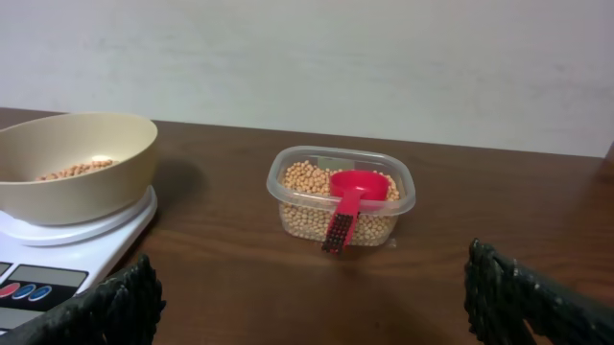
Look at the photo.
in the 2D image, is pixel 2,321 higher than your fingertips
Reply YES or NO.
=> NO.
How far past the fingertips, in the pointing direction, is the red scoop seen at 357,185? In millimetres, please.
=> Approx. 248 mm.
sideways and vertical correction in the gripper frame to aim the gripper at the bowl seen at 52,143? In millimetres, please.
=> Left: 302 mm and down: 51 mm.
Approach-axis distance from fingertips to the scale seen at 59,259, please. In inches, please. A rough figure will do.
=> Approx. 6 in.
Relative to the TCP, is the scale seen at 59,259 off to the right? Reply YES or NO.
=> NO.
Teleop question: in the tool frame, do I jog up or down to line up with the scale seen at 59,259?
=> Down.
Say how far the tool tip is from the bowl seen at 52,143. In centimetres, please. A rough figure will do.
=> Approx. 41 cm.
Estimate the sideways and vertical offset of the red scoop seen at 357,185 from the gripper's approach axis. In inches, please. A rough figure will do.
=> Right: 2 in and down: 4 in.
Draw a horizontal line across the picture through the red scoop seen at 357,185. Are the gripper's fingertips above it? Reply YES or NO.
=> NO.
